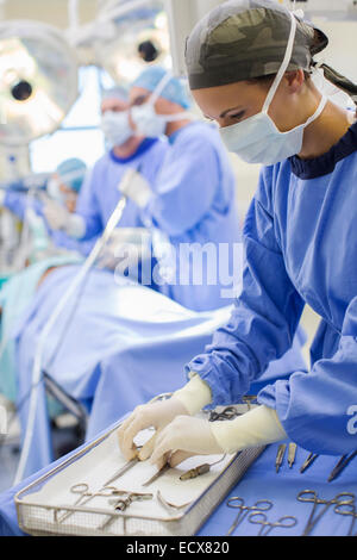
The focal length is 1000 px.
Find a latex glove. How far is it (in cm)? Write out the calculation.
Position in the image: (185, 441)
Edges: (152, 453), (212, 433)
Size in the image = sqrt((212 - 152)^2 + (453 - 433)^2) = 63 px
Real size ≈ 9.4 cm
Depth = focal length * real size / size in the image = 1000 * 9.4 / 63 = 149.2 cm
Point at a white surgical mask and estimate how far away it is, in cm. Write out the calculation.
Position in the image: (264, 129)
Edges: (251, 162), (295, 19)
Size in the image = sqrt((295 - 251)^2 + (162 - 19)^2) = 150 px
Real size ≈ 23.9 cm
Depth = focal length * real size / size in the image = 1000 * 23.9 / 150 = 159.3 cm
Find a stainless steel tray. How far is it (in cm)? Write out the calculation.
Position in the image: (138, 516)
Edges: (17, 509), (240, 478)
Size in the image = sqrt((240 - 17)^2 + (509 - 478)^2) = 225 px
Real size ≈ 31.7 cm
Depth = focal length * real size / size in the image = 1000 * 31.7 / 225 = 140.9 cm
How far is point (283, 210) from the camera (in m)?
1.697
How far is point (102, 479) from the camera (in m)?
1.508
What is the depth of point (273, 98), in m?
1.555
